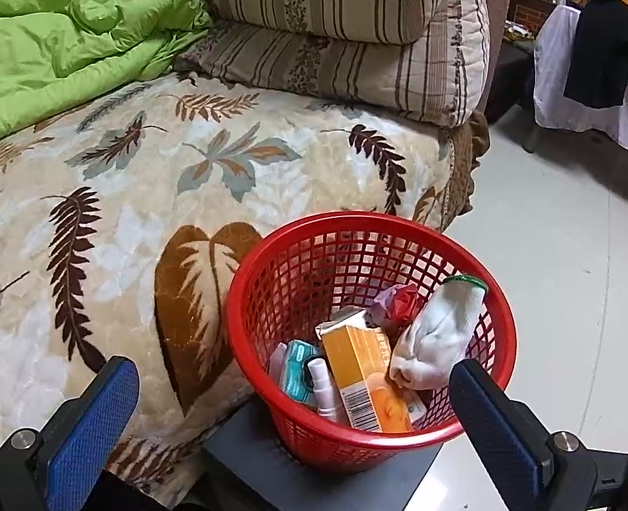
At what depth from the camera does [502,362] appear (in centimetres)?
22.3

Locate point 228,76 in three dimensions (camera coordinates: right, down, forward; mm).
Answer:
(-157, -338, 633)

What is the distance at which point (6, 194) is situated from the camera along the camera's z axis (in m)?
0.343

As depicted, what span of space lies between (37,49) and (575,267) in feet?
5.177

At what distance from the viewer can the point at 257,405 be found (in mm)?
358

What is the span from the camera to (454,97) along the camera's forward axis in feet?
1.556

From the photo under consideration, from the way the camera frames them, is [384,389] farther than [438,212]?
No

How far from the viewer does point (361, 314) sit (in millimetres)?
331

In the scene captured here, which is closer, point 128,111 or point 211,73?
point 128,111

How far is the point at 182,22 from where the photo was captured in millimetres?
638

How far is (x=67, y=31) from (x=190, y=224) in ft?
2.159

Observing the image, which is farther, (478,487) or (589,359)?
(589,359)

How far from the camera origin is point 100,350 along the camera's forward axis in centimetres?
22.4

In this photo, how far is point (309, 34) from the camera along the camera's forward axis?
1.947 ft

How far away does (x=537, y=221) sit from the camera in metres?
1.168

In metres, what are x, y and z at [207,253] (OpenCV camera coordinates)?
(-0.087, -0.002, 0.297)

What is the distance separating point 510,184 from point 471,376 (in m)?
1.482

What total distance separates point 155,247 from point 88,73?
1.732ft

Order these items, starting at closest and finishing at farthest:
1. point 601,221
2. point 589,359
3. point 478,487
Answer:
point 478,487 < point 589,359 < point 601,221

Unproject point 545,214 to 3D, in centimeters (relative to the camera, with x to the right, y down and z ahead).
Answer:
(87.6, -15.1, 120.7)

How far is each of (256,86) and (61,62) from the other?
429 mm

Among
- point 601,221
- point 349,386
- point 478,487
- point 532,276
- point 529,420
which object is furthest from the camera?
point 601,221

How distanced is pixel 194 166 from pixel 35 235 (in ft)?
0.616
